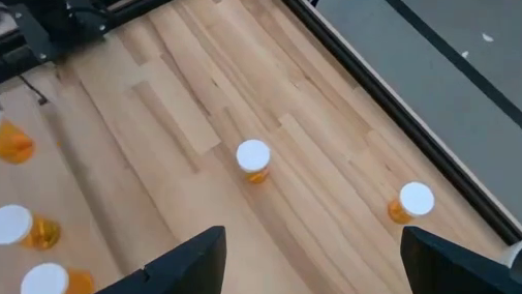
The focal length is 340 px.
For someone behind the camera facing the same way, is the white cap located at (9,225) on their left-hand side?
yes
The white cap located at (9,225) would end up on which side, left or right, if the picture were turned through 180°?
right
